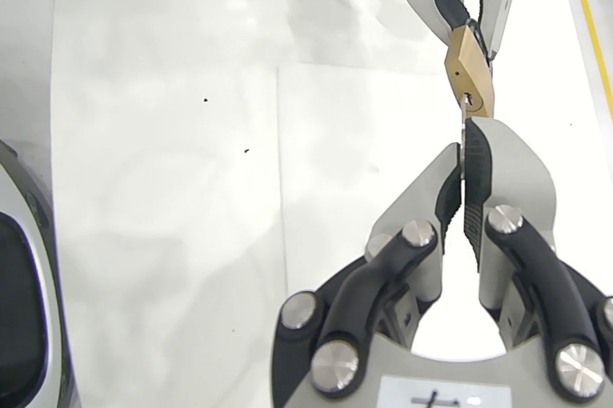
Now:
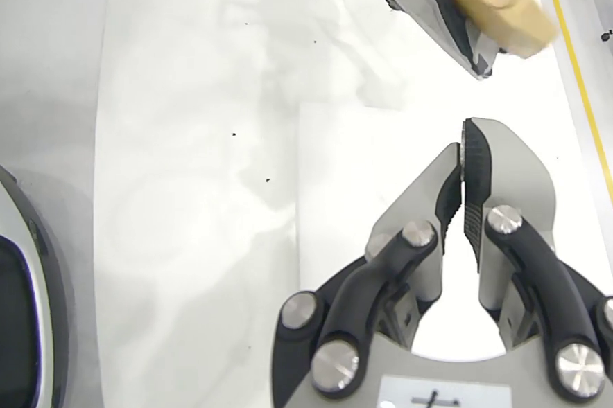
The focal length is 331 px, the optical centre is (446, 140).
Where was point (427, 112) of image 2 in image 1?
[428, 76]
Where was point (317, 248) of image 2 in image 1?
[308, 225]
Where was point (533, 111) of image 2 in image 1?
[546, 74]
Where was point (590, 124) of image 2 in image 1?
[605, 89]
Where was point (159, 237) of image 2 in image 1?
[135, 216]
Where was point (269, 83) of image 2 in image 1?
[249, 45]
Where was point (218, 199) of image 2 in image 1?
[198, 175]
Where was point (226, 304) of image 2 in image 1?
[211, 285]
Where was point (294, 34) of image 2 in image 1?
out of view
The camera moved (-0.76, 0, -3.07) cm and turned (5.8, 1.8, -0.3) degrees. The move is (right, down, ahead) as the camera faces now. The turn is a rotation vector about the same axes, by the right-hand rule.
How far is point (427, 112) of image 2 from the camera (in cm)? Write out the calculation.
Same point in image 1: (428, 76)
Lens distortion: small
Corrected for the turn = (428, 76) rotated by (-5.8, -1.8, 0.3) degrees = (418, 110)
Parallax in x = 418 - 427 = -9 px, too small to triangulate
Depth by eye ~ 38.8 cm
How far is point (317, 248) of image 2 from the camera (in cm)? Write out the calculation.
Same point in image 1: (308, 225)
Lens distortion: small
Corrected for the turn = (308, 225) rotated by (-5.8, -1.8, 0.3) degrees = (290, 262)
Parallax in x = 290 - 317 = -27 px
Pixels from centre = 290 - 446 = -156 px
Depth = (focal length * move right - pixels from centre * move ahead) / parallax = (331 * (-0.76) - (-156) * (-3.07)) / (-27) = (-251.56 - 478.92) / (-27) = -730.48 / (-27) = 27.1 cm
